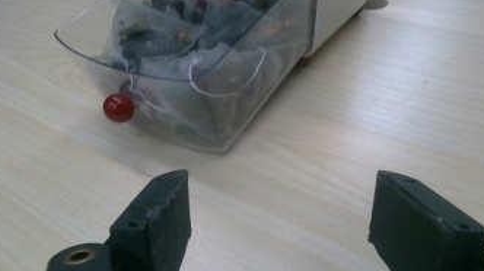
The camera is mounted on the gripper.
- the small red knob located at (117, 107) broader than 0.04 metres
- no
